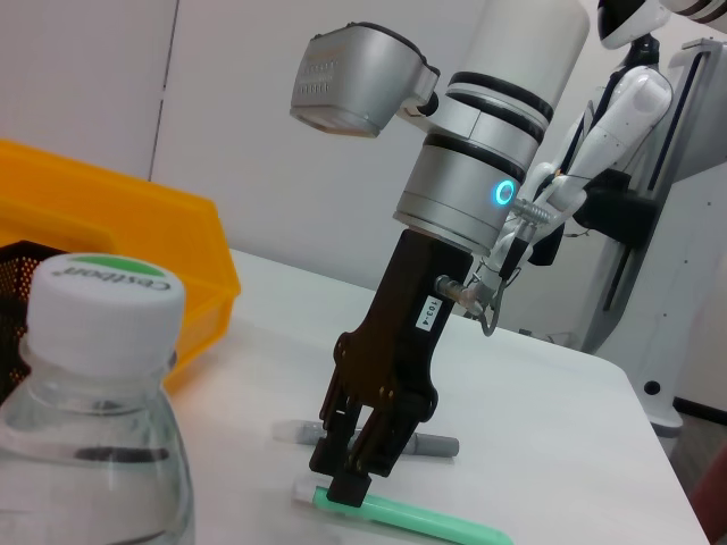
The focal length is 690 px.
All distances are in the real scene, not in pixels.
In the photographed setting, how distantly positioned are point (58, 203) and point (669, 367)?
193.6 cm

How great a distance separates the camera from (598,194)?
6.383 feet

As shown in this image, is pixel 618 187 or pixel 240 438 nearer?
pixel 240 438

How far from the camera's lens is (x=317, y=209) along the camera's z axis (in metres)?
0.859

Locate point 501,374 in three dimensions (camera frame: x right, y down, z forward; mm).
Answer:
(139, 94, 661)

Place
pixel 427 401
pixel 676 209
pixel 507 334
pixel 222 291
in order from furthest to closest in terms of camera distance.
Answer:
1. pixel 676 209
2. pixel 507 334
3. pixel 222 291
4. pixel 427 401

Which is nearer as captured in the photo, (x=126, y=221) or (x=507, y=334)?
(x=126, y=221)

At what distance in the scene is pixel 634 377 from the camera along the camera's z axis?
208.2cm

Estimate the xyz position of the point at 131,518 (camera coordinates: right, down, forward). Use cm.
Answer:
(-5.0, 5.4, 15.6)

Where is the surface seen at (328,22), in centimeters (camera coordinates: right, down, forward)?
(-3.1, -28.9, 79.1)

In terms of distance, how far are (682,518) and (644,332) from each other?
5.471ft

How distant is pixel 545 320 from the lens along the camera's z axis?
8.582 feet

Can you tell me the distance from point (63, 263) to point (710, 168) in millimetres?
2022

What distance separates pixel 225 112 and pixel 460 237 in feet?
1.870

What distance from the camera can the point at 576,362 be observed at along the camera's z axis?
75.0cm

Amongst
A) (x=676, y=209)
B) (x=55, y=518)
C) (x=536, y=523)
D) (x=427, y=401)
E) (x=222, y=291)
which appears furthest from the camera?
(x=676, y=209)

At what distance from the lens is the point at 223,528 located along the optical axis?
14.04 inches

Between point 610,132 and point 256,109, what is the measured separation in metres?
1.238

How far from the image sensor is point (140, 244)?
52.3 centimetres

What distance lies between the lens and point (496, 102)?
0.337 metres

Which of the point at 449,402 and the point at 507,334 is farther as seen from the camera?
the point at 507,334

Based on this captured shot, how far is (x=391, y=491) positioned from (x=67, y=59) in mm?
485

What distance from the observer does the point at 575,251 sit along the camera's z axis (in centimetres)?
252.7
